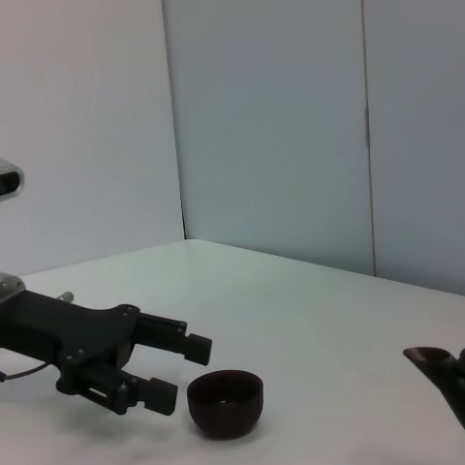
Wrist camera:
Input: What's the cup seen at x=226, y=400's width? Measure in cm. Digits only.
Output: 4.9
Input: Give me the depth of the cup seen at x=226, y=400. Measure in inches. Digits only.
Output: 16.0
